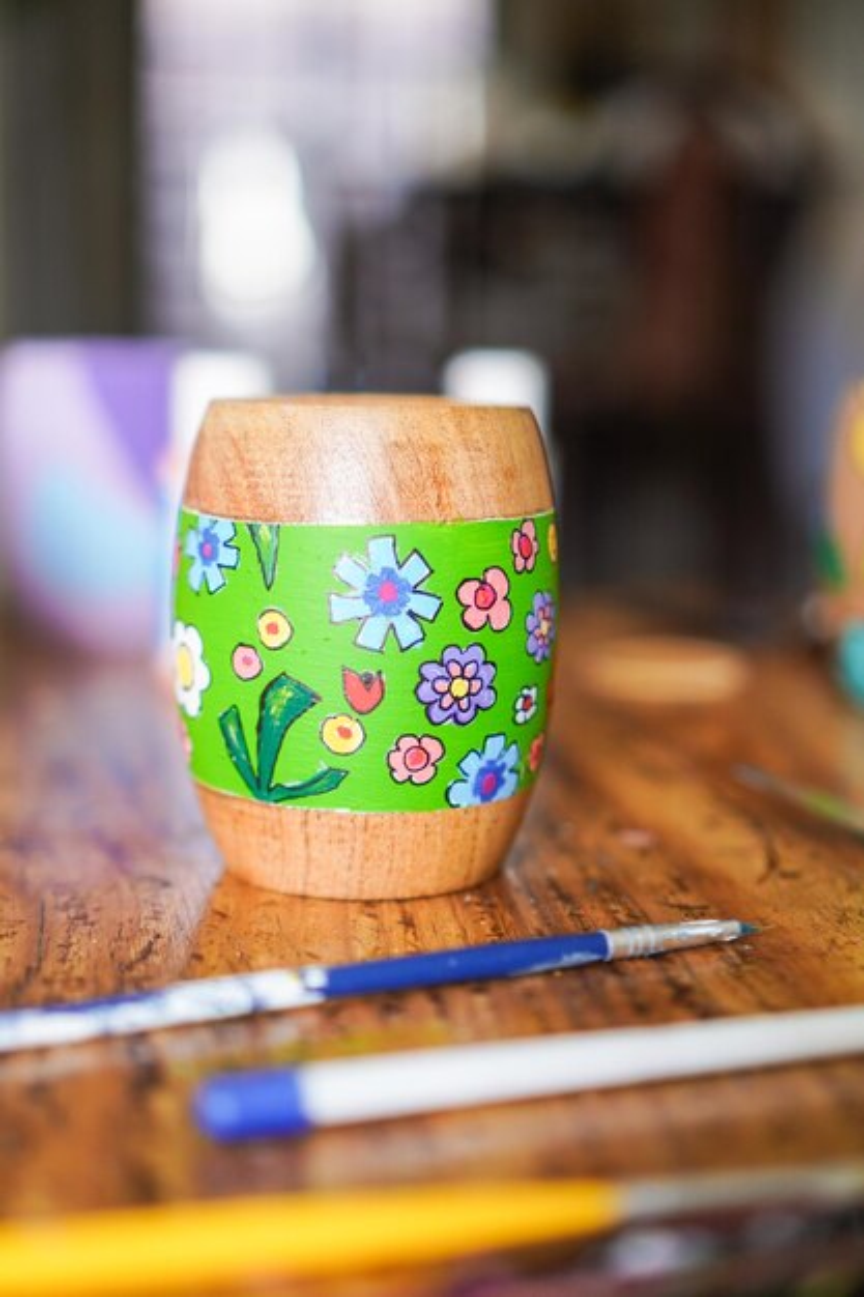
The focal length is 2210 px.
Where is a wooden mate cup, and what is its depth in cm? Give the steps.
Location: (363, 637)
Opposite edges: (363, 894), (367, 396)
Apparent size = √((367 - 363)² + (894 - 396)²) = 498 px
Physical size ≈ 9.8 cm
Depth = focal length × physical size / apparent size = 2210 × 9.8 / 498 = 43.5 cm
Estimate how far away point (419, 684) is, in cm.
43.4
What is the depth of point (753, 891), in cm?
46.2
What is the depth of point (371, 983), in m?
0.397
